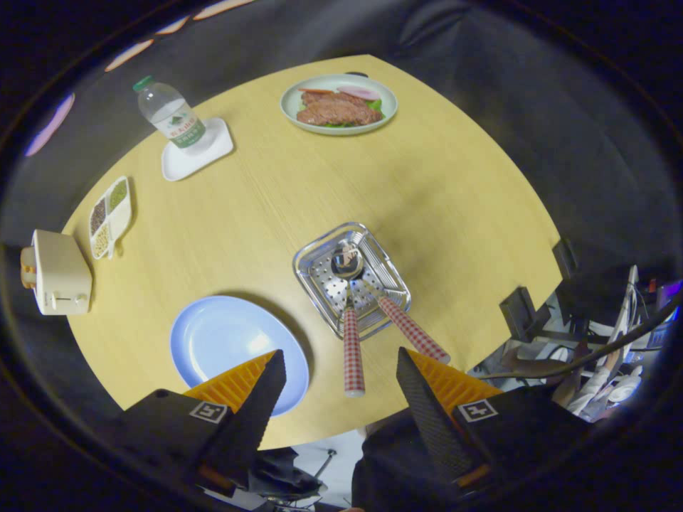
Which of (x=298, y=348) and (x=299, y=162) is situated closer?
(x=298, y=348)

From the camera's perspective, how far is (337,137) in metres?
0.34

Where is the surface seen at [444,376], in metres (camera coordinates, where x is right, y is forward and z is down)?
(0.052, 0.095, 0.069)

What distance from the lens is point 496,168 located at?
337mm

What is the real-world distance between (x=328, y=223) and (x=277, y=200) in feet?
0.28

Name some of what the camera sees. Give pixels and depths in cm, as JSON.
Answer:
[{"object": "wooden table", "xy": [286, 199], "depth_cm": 32.3}]

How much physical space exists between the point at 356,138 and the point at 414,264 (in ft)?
0.83

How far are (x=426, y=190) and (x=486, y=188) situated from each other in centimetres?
12.1

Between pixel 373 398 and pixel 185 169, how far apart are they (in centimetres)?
52.0

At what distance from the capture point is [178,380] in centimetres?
26.9

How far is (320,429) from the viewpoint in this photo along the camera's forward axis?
0.26 meters

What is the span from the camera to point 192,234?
308 millimetres

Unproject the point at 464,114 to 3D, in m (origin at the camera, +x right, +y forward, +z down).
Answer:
(0.260, 0.359, -0.356)

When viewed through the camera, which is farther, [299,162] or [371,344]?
[299,162]

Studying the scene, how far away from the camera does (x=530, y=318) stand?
0.28 meters

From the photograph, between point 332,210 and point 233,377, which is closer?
point 233,377

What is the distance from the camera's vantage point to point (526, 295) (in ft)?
0.93

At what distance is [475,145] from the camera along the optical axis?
345mm
